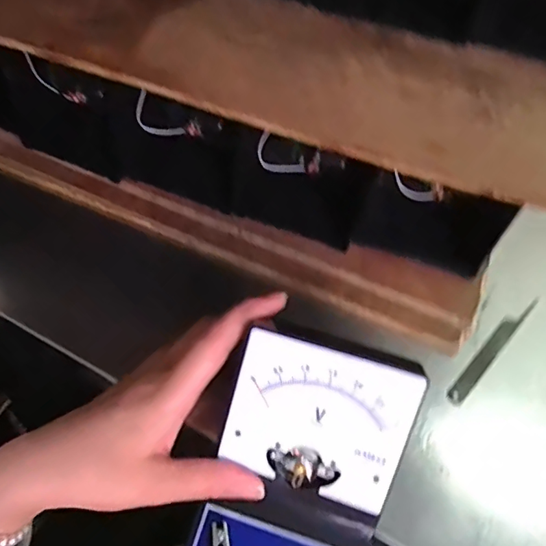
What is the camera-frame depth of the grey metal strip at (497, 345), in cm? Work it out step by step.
Edges: (535, 298), (454, 404)
Actual size across the line of sight ≈ 9.9 cm
Size in pixels = sqrt((535 - 454)^2 + (404 - 298)^2) = 133 px
Focal length ≈ 500 px
Depth = focal length * actual size / size in pixels = 500 * 9.9 / 133 = 37.2 cm
